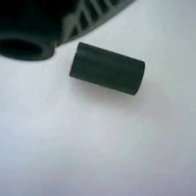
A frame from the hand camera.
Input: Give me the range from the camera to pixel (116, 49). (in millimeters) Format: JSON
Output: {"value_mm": 209}
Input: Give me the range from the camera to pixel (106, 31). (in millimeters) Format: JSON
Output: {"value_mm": 206}
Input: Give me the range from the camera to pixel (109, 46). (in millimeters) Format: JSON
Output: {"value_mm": 209}
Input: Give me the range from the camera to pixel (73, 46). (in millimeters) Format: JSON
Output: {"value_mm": 210}
